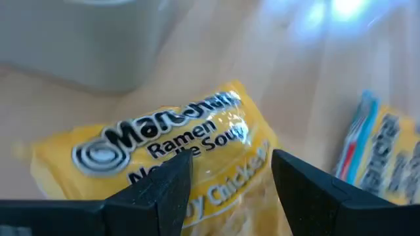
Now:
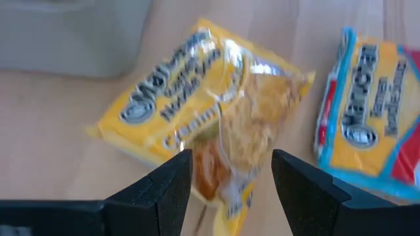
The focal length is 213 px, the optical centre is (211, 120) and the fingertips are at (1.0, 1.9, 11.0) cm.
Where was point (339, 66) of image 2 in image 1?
[359, 129]
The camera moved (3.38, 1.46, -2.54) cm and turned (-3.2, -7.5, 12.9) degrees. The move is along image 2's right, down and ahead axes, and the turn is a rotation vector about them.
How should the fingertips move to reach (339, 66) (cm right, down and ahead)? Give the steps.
Match in image 1: (359, 129)
Lens distortion: small
Without the rotation = (359, 129) rotated by (3.2, 7.5, -12.9) degrees = (402, 77)
Disparity in x = 402 - 339 = 63 px
Pixels from centre = 402 - 211 = 191 px
Depth = (focal length * move right - pixels from centre * move ahead) / disparity = (213 * 3.38 - 191 * (-2.54)) / 63 = (719.94 - (-485.14)) / 63 = 1205.08 / 63 = 19.1 cm
Right of the camera = (x - centre x) * depth / focal length = (339 - 211) * 19.1 / 213 = 11.5 cm
Down from the camera = (y - centre y) * depth / focal length = (66 - 120) * 19.1 / 213 = -4.8 cm
From the fingertips = (right, down, depth) - fingertips = (11.5, -4.8, 19.1) - (1.0, 1.9, 11.0) = (10.5, -6.7, 8.1) cm
Between the fingers? no
